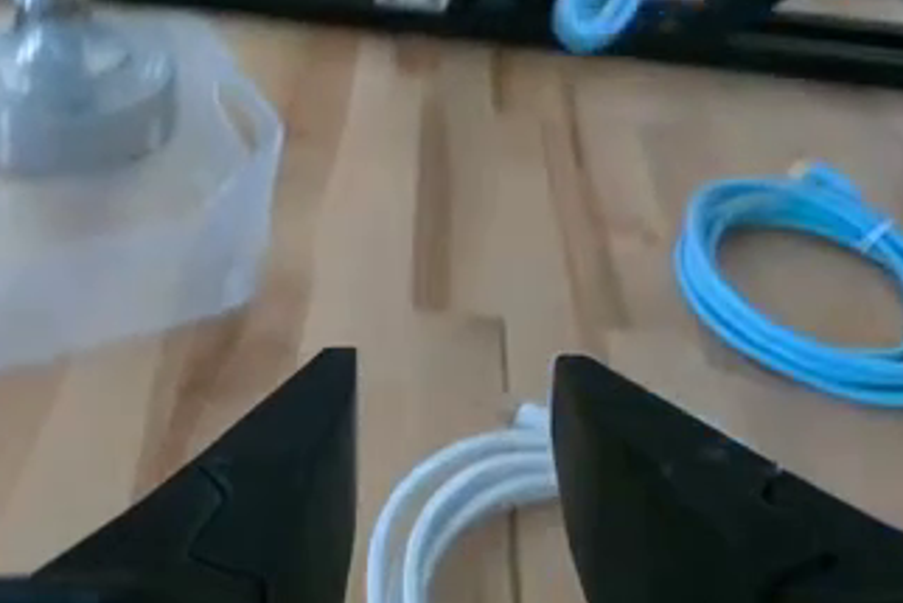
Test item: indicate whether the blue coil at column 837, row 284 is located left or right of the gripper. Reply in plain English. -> The blue coil at column 837, row 284? right.
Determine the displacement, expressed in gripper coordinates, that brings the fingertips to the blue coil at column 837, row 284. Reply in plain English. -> Move 21.8 centimeters to the right, 12.2 centimeters down and 31.8 centimeters forward.
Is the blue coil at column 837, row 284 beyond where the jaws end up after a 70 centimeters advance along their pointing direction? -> No
